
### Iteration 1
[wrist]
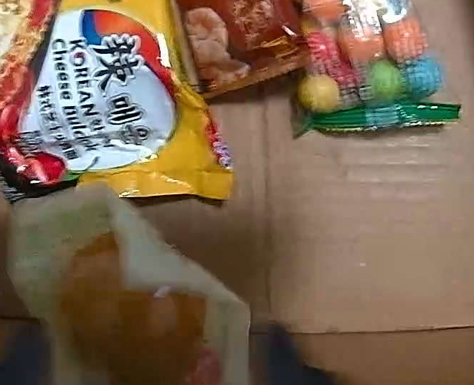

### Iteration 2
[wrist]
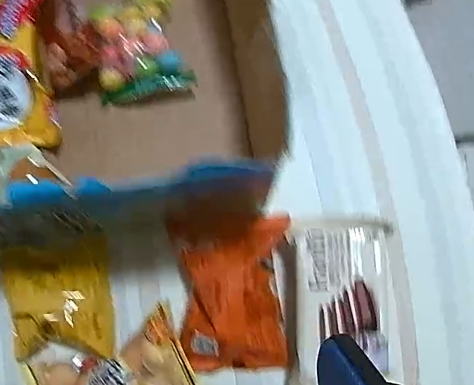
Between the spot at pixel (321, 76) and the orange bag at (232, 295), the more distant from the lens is the spot at pixel (321, 76).
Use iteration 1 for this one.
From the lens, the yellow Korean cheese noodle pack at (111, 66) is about 174 mm away.

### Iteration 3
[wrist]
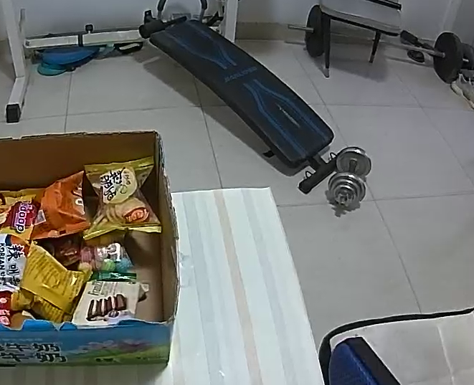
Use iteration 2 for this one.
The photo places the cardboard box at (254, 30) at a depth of 265 mm.
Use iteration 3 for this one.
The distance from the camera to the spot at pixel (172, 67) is 2190 mm.
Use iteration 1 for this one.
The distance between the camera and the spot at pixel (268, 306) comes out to 208 mm.
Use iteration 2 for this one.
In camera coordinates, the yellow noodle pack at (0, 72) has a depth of 296 mm.
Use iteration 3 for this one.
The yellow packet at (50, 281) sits 453 mm from the camera.
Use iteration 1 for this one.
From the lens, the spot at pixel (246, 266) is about 208 mm away.
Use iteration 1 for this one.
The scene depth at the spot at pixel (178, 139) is 191 mm.
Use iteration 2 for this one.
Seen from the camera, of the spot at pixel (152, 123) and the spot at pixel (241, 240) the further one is the spot at pixel (152, 123).
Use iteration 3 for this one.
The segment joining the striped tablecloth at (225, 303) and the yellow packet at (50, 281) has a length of 212 mm.
